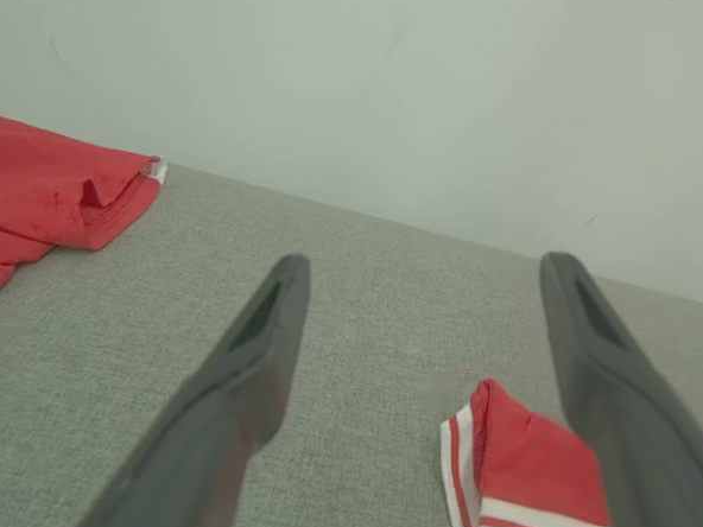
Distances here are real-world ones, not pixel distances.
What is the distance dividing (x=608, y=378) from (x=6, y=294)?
0.962 feet

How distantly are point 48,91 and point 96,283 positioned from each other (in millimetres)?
406

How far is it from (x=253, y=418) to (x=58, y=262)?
0.277m

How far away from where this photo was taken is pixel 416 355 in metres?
0.309

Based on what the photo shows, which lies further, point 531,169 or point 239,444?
point 531,169

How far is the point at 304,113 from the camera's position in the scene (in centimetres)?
60.5

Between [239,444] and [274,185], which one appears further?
[274,185]

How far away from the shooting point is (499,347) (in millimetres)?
332

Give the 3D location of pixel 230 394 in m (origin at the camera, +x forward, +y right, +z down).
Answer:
(0.078, -0.015, 0.017)

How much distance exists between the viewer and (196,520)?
6.4 centimetres

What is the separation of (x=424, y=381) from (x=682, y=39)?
0.482m

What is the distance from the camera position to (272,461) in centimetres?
23.6

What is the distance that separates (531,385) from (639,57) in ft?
1.372

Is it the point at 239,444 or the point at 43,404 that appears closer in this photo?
the point at 239,444

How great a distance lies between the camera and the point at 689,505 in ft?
0.187

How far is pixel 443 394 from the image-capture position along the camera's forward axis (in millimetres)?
285

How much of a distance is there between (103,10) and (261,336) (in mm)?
602

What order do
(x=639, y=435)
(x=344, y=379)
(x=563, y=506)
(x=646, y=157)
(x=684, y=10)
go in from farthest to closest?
(x=646, y=157) → (x=684, y=10) → (x=344, y=379) → (x=563, y=506) → (x=639, y=435)

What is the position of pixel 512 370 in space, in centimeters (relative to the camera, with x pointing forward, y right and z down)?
(31.4, 9.2, 6.1)

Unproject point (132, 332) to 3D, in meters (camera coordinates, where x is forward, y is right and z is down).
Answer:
(0.284, -0.102, 0.033)

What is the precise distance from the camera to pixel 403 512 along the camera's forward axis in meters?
0.226

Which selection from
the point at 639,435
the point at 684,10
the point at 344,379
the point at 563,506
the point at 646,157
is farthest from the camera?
the point at 646,157

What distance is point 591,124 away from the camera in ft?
1.907
